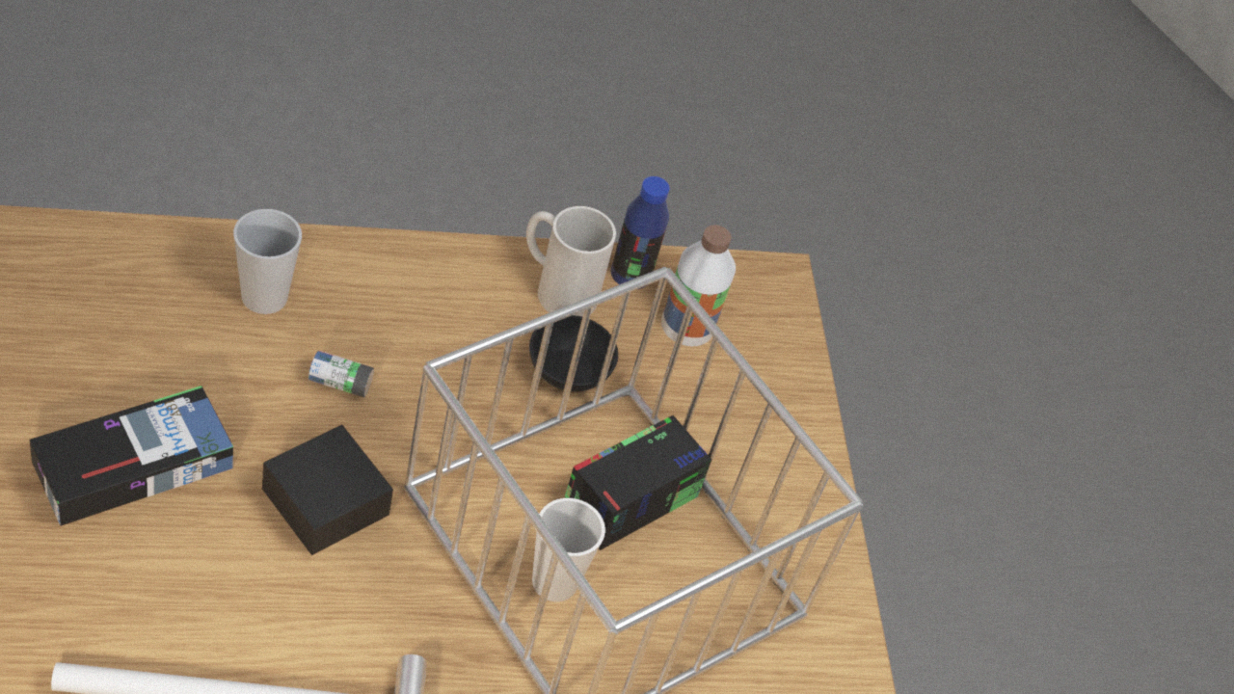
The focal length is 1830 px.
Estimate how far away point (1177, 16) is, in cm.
405.2
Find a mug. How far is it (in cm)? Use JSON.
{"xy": [572, 255], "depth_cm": 196.5}
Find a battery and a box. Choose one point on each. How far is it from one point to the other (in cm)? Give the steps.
Battery: at (341, 373), depth: about 190.2 cm
Box: at (131, 455), depth: about 178.1 cm
Gap across the image: about 20.2 cm
Depth gap = 190.2 - 178.1 = 12.1 cm
Straight-line distance = sqrt(gap across the image^2 + depth gap^2) = sqrt(20.2^2 + 12.1^2) = 23.5 cm
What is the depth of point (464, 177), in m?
3.424
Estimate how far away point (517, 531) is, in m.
1.855
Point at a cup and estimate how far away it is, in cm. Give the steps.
Position in the image: (266, 258)
Edge pixels: (267, 209), (267, 313)
Span in the image = 313 - 209 = 104 px
True span: about 11.3 cm
Depth = focal length * true span / span in the image = 1830 * 11.3 / 104 = 198.8 cm
